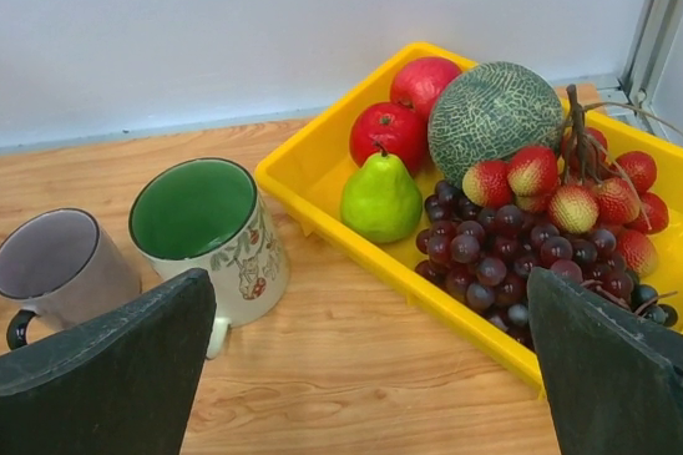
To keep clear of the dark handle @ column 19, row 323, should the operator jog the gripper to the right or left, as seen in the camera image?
right
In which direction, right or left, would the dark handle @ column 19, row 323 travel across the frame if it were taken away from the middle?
left
